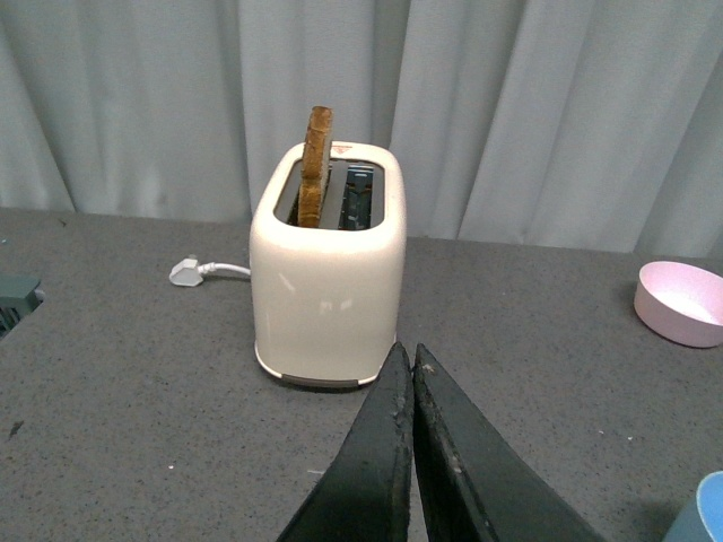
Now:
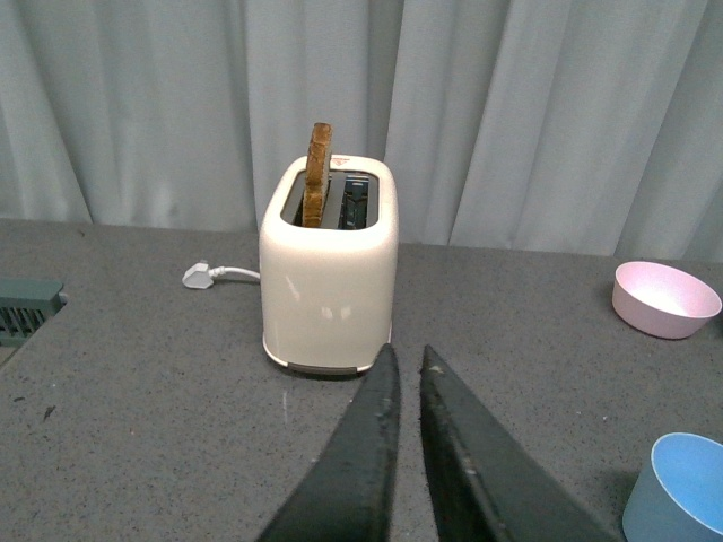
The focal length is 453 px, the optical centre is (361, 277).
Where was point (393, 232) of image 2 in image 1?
[401, 230]
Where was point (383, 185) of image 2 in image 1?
[389, 177]
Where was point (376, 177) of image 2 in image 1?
[382, 168]
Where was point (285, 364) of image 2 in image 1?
[279, 375]
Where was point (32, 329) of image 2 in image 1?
[7, 327]
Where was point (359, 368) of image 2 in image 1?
[361, 381]
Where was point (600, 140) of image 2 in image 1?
[625, 128]
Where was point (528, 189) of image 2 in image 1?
[544, 180]
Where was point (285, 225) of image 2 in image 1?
[278, 224]
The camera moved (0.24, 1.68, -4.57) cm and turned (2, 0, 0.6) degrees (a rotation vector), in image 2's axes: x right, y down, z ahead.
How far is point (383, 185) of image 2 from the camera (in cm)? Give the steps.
Same point in image 1: (389, 177)
Lens distortion: small
With the camera's turn undone = (389, 177) rotated by (-2, 0, -0.6) degrees = (388, 193)
Shift in y = 193 − 185 = 8 px, too small to triangulate
Depth ≈ 47.7 cm
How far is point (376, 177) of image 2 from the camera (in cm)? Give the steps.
Same point in image 1: (382, 168)
Lens distortion: small
With the camera's turn undone = (382, 168) rotated by (-2, 0, -0.6) degrees = (381, 184)
Shift in y = 184 − 177 = 7 px, too small to triangulate
Depth ≈ 49.7 cm
